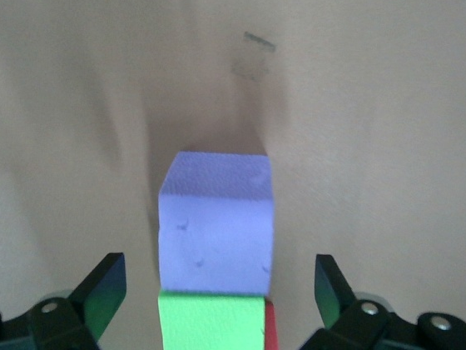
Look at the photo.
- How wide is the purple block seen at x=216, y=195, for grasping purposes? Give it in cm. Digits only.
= 5.7
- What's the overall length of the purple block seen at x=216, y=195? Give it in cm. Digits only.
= 8.2
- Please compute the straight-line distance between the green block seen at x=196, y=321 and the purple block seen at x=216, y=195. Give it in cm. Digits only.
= 7.7
